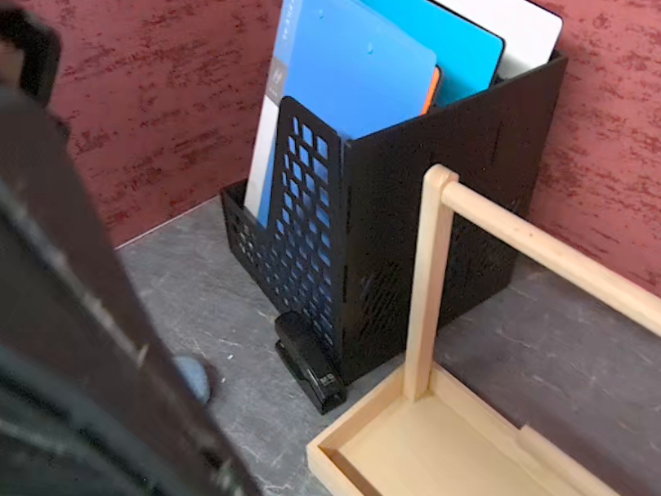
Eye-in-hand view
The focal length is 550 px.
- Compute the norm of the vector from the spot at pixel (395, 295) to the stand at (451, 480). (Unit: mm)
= 167
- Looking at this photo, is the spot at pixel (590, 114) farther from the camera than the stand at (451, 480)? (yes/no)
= Yes
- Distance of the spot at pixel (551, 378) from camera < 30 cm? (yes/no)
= No
